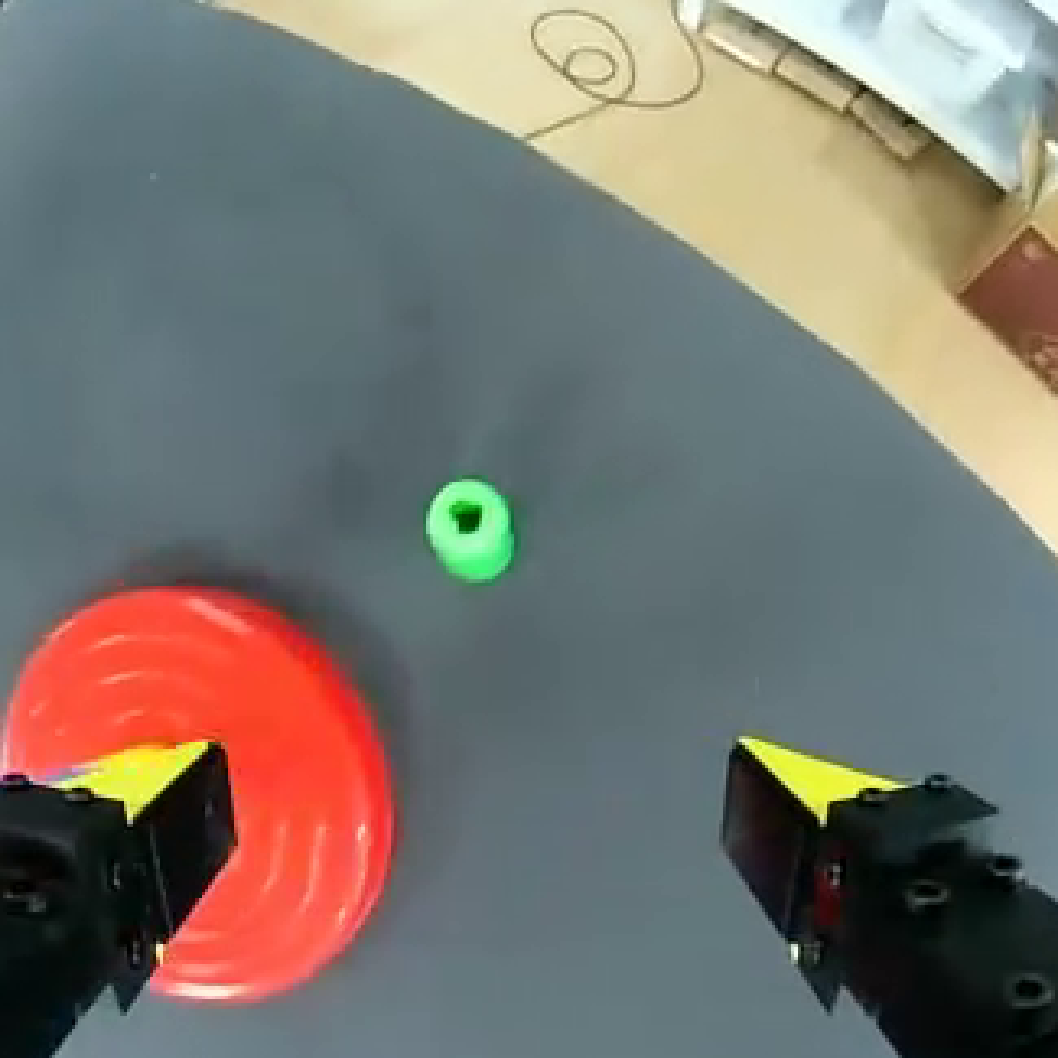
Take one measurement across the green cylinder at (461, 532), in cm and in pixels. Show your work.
Actual span ≈ 2.6 cm
Edges: (428, 532), (512, 532)
Span in the image = 512 - 428 = 84 px
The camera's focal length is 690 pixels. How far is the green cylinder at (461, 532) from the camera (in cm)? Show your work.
Depth = focal length × actual span / span in the image = 690 × 2.6 / 84 = 21.4 cm
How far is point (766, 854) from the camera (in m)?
0.089
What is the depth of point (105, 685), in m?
0.231
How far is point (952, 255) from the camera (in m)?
1.091
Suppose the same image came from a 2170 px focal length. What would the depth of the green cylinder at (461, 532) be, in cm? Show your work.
Depth = focal length × actual span / span in the image = 2170 × 2.6 / 84 = 67.2 cm
